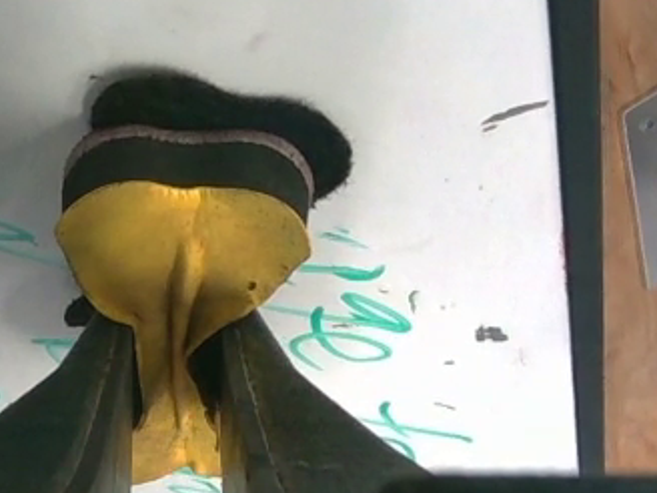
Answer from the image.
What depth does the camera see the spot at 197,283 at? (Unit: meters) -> That's 0.124 meters.
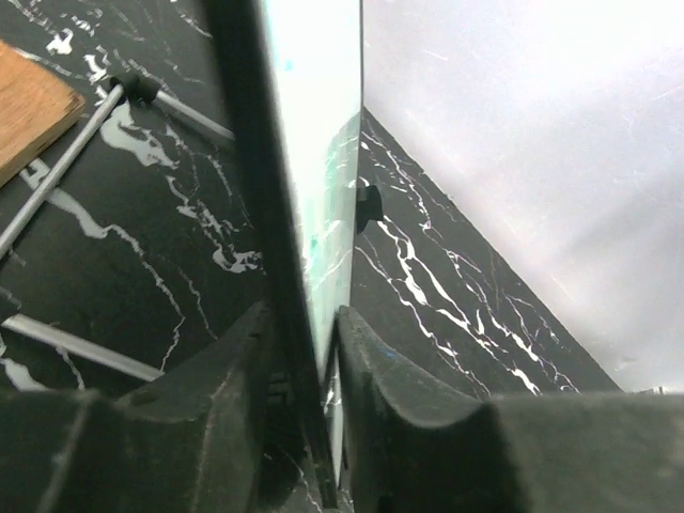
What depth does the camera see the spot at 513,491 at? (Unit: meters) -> That's 0.030 meters.
